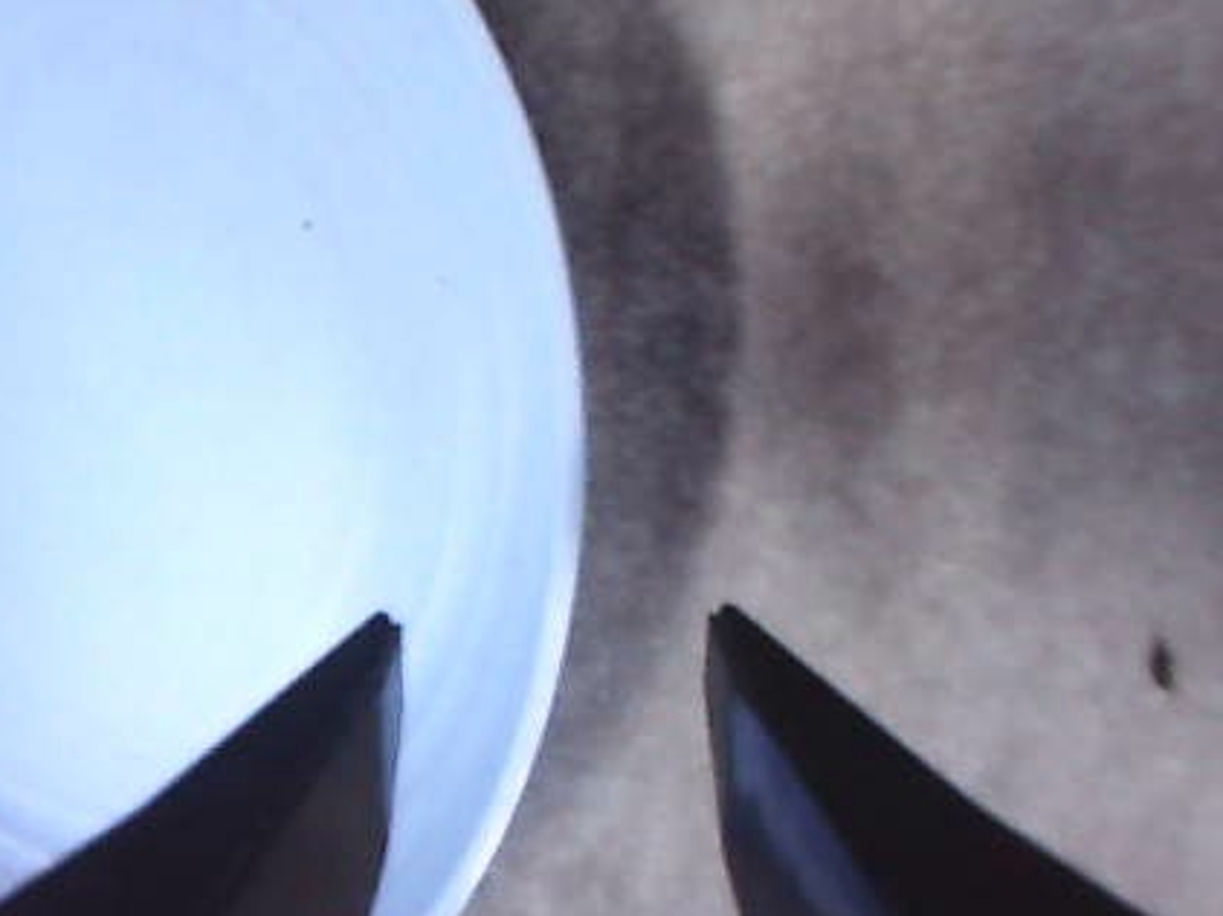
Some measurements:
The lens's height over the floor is 155 millimeters.
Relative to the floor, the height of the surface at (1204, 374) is 0 millimeters.
